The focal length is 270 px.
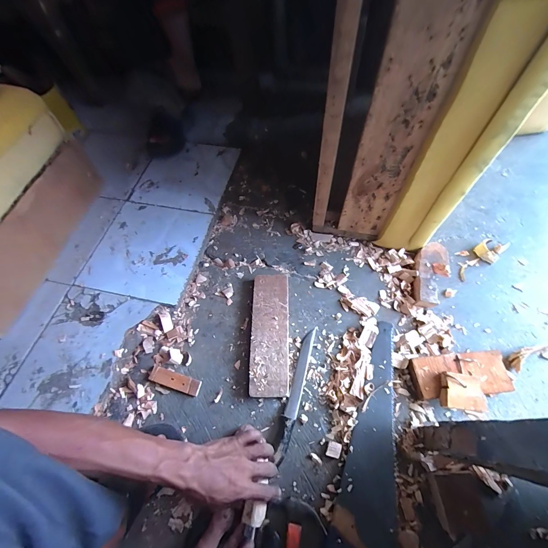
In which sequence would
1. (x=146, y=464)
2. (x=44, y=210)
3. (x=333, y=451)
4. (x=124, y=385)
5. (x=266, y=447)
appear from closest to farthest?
(x=146, y=464) < (x=266, y=447) < (x=333, y=451) < (x=124, y=385) < (x=44, y=210)

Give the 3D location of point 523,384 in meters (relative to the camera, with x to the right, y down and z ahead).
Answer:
(0.504, 0.223, 0.543)

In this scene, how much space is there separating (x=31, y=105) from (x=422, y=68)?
0.771 meters

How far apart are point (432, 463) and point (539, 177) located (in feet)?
2.791

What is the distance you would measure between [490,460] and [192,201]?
83.3 cm

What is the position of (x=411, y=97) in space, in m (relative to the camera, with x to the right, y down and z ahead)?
(0.209, -0.267, 0.407)

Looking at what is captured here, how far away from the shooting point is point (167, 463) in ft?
1.260

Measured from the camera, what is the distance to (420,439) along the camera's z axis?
500 millimetres

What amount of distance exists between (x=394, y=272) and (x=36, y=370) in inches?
33.60

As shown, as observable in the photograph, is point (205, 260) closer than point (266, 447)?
No

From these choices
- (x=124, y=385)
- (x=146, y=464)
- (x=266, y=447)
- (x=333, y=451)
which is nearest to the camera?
(x=146, y=464)

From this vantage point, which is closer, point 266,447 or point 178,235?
point 266,447

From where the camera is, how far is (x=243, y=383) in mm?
574

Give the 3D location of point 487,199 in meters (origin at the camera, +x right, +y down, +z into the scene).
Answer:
(0.611, -0.214, 0.772)

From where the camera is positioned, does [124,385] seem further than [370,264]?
No

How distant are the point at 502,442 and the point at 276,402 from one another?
14.13 inches

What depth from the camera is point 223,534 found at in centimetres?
43.5

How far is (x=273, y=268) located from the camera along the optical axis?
2.290 ft

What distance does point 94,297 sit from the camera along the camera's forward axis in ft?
2.205

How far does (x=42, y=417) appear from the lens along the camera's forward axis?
35.1 cm

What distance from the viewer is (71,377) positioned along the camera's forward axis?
1.917 ft

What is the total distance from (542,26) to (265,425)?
0.706m

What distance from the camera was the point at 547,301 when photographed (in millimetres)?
617
